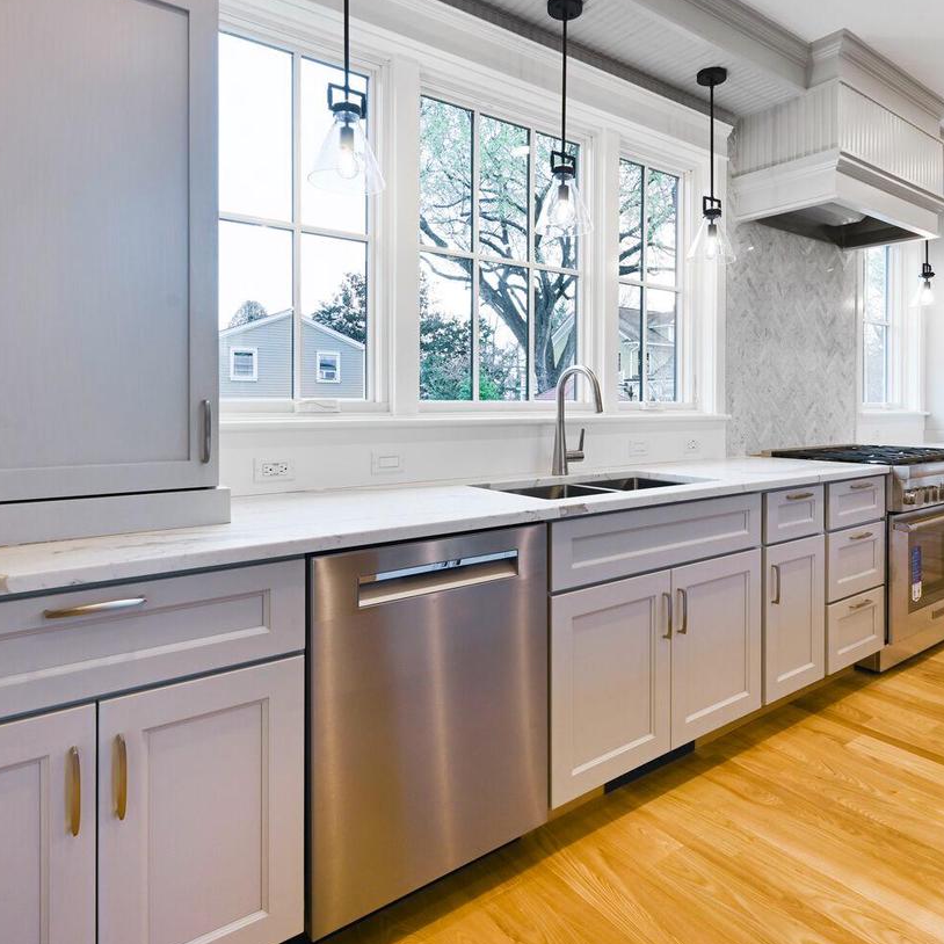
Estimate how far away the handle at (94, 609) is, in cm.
106.4
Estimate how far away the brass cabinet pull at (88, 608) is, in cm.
106.4
